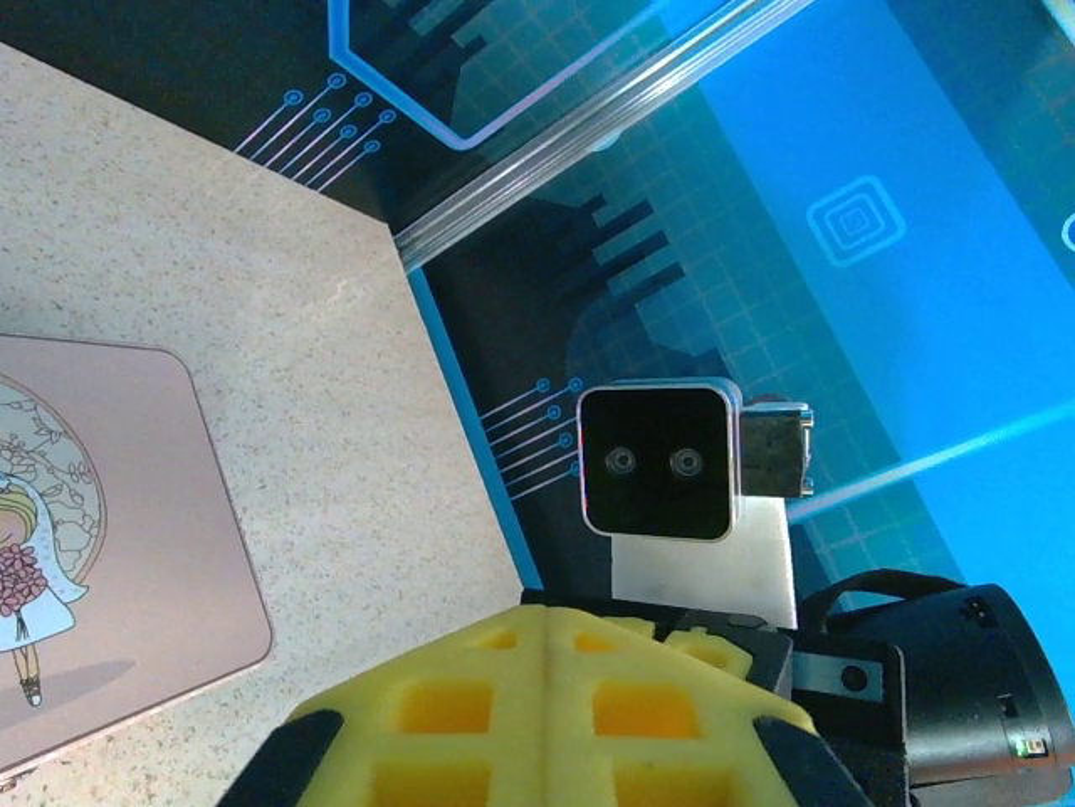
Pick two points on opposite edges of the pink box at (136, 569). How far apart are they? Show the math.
Actual size ~ 17.8 cm
Edges: (136, 348), (136, 715)
Size in the image = 715 - 348 = 367 px
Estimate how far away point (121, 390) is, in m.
0.321
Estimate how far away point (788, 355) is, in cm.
68.4
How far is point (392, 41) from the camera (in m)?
0.593
